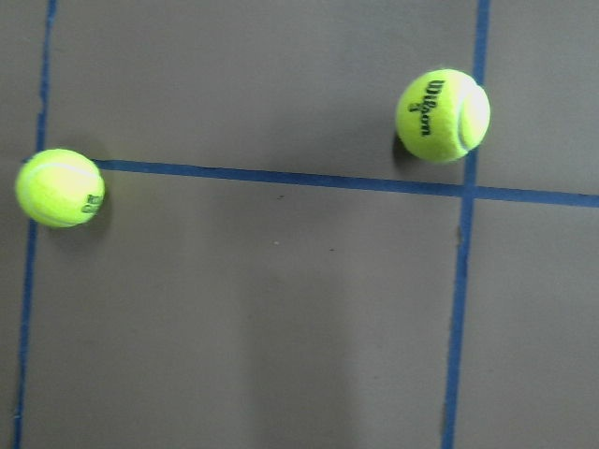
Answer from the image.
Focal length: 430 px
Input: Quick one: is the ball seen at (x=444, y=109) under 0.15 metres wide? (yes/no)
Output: Yes
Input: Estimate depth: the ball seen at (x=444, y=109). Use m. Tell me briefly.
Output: The depth is 0.300 metres.
